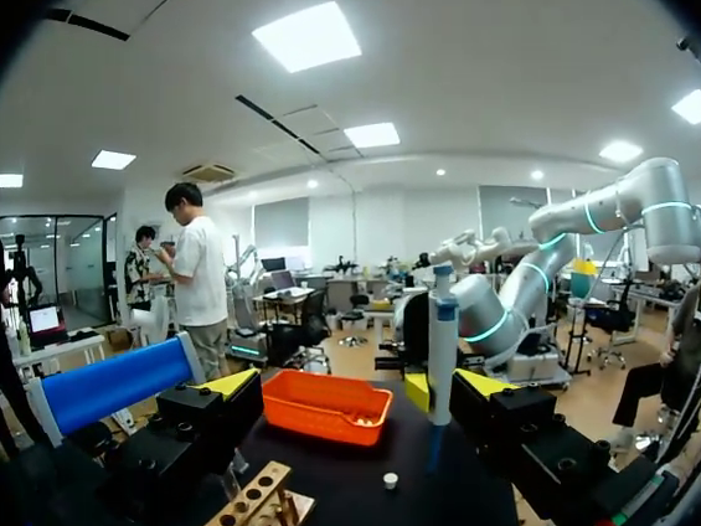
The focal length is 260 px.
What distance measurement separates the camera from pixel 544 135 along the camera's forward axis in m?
2.422

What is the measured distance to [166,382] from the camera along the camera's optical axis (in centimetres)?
29.6

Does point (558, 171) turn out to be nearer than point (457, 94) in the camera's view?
No

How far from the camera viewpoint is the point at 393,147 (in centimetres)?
345.4

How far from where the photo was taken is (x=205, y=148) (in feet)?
9.178

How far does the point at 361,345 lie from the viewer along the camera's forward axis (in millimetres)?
3239

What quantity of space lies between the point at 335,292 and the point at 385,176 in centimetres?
221.7

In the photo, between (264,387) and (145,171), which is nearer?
(264,387)

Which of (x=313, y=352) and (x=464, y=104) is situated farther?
(x=313, y=352)

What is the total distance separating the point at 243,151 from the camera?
3.182 m

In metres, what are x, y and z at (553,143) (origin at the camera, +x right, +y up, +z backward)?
(2.770, 1.701, -2.535)

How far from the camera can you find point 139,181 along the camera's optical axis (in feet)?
10.635

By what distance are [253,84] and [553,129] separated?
332.7cm

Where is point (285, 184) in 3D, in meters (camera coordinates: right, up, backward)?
(-1.197, 1.474, -4.661)

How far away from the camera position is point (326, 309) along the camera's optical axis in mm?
4403

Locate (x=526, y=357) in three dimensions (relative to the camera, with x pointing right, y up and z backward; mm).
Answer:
(1409, -741, -1663)

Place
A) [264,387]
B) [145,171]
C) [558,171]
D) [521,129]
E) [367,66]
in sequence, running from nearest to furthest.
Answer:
[264,387]
[367,66]
[521,129]
[145,171]
[558,171]

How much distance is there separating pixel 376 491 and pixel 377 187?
5.413 m

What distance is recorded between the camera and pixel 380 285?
165.57 inches

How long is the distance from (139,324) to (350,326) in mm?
3132

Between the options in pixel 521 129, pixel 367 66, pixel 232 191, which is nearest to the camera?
pixel 367 66

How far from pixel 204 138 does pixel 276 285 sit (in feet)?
6.555

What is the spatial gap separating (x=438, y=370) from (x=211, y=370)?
156.2 centimetres
